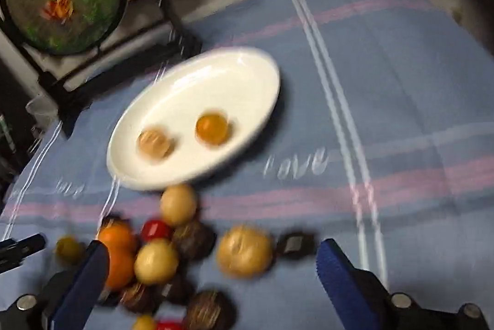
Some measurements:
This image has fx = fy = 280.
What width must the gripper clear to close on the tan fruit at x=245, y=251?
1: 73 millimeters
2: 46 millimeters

2

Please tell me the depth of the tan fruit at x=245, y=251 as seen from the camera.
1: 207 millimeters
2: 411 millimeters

1

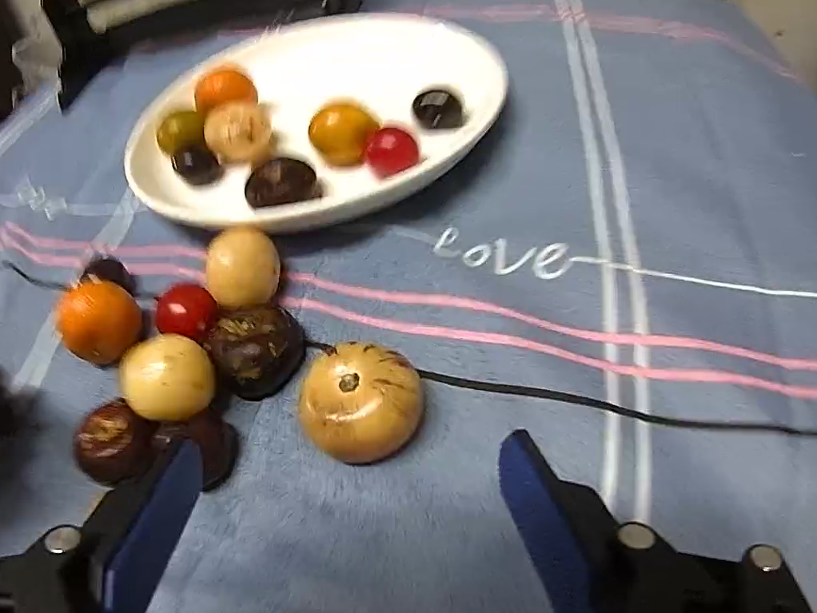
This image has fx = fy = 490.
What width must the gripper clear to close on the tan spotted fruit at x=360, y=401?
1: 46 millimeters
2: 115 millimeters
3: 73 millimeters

1

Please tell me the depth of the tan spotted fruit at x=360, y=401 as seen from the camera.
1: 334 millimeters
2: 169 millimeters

2

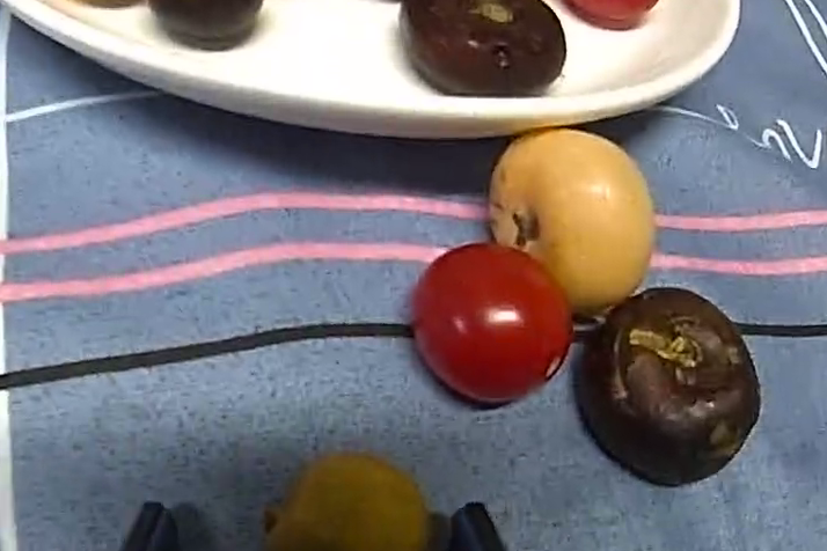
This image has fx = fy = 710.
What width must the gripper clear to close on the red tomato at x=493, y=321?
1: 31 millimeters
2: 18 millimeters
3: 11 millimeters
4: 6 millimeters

1

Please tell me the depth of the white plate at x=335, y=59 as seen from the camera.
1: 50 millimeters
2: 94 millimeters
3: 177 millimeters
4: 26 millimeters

3

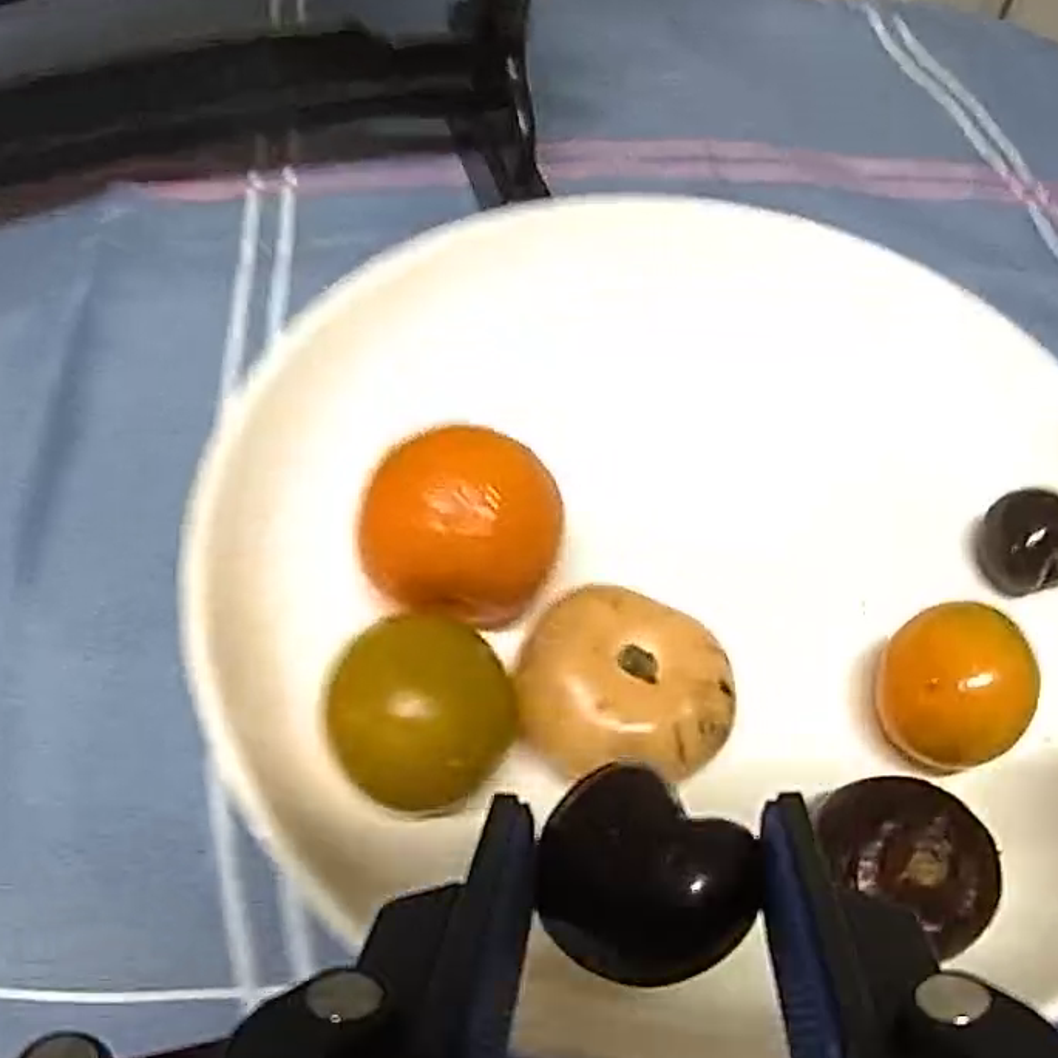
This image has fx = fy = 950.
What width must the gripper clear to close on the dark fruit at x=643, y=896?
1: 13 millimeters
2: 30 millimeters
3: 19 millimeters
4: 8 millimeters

2

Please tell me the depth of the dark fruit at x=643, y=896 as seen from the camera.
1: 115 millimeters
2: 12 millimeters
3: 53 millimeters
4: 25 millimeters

1

